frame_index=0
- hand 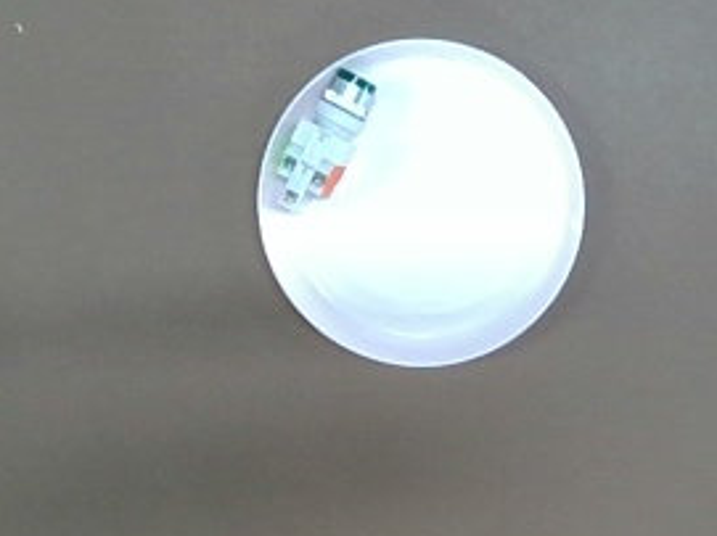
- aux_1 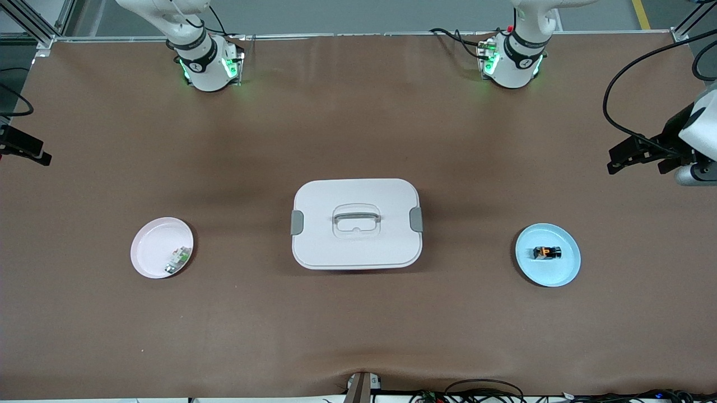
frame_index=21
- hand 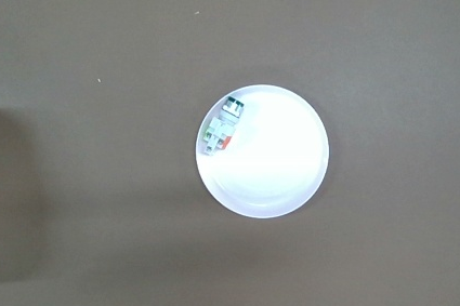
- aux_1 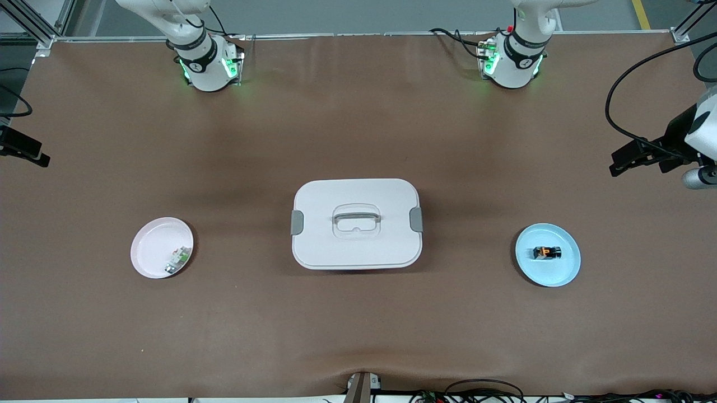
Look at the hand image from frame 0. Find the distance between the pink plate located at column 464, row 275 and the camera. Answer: Looks like 23.5 inches.
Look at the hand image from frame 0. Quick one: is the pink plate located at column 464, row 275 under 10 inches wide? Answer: Yep.
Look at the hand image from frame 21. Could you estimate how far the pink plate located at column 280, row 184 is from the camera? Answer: Roughly 23.6 inches from the viewpoint.
